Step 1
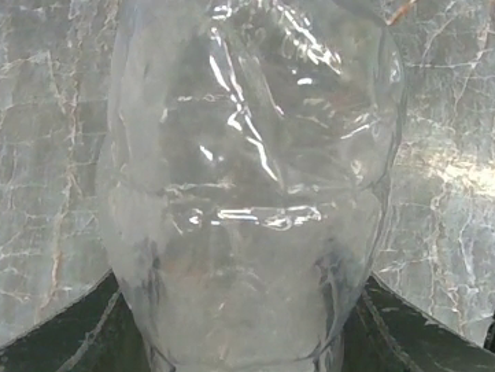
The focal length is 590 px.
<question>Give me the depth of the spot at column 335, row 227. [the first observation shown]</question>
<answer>0.087 m</answer>
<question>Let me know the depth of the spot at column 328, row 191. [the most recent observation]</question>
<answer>0.086 m</answer>
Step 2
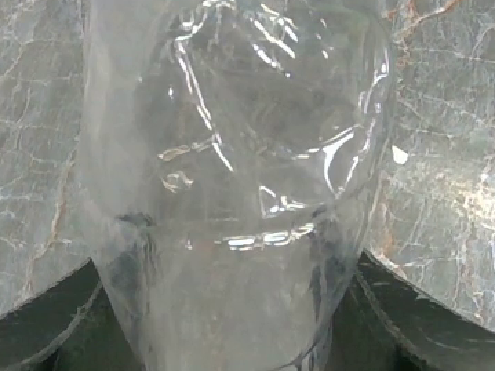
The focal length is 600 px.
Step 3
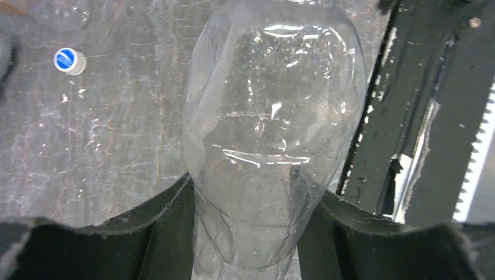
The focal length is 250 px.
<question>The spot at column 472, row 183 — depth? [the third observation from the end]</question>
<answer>0.269 m</answer>
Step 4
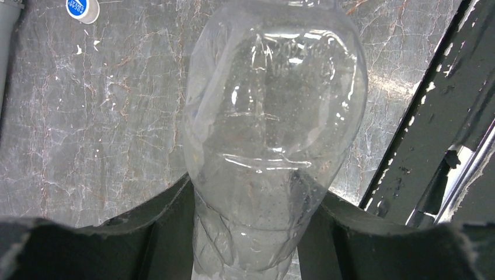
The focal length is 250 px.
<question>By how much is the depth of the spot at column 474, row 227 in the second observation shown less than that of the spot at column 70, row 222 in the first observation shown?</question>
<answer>0.041 m</answer>
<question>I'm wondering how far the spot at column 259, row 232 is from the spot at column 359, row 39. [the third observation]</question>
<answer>0.272 m</answer>
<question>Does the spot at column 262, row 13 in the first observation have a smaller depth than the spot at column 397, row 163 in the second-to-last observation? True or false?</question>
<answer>True</answer>
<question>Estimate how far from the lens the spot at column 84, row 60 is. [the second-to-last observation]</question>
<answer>0.313 m</answer>
